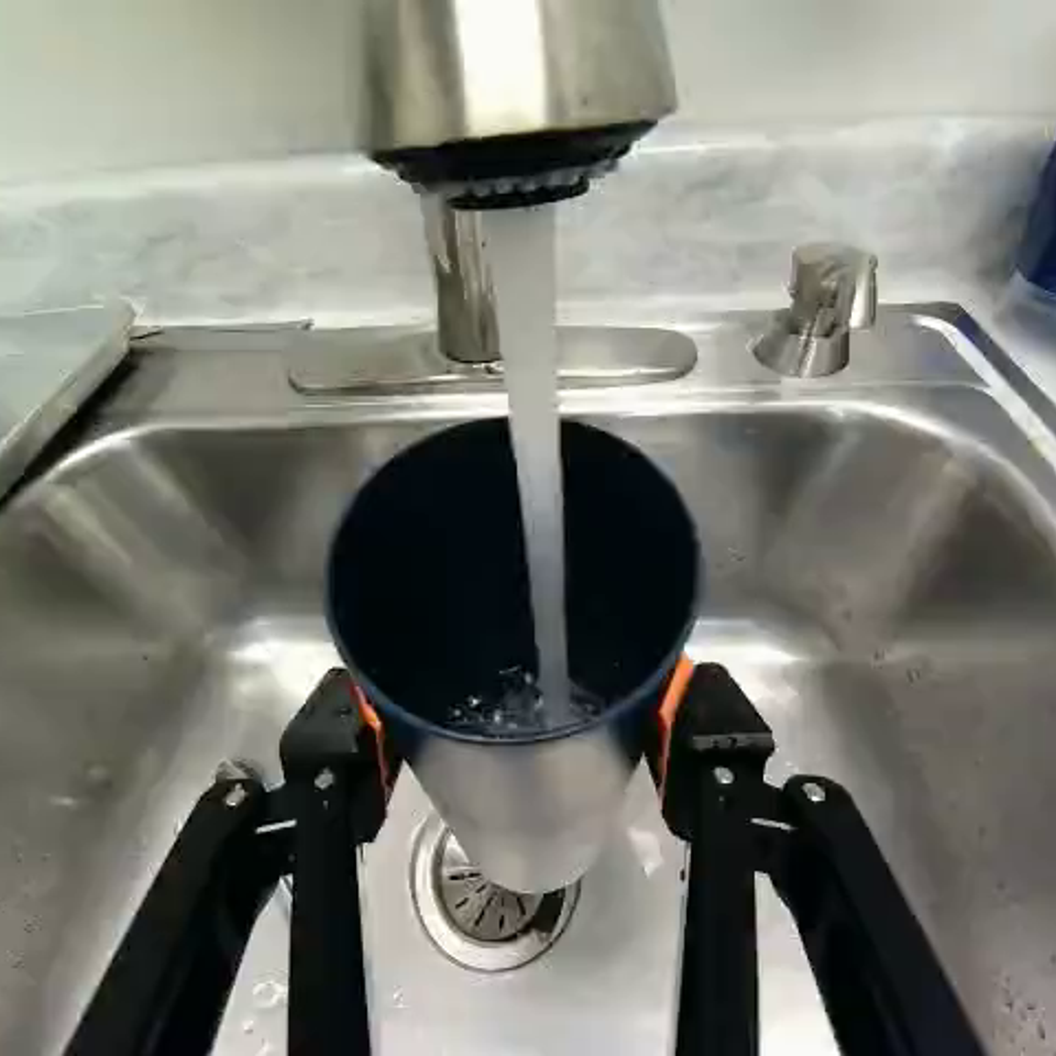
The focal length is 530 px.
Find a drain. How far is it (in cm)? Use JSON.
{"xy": [487, 925], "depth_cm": 33.9}
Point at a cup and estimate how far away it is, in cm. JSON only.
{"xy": [427, 573], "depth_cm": 14.6}
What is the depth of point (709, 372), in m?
0.316
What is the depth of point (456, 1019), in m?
0.304
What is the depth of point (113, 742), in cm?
34.6
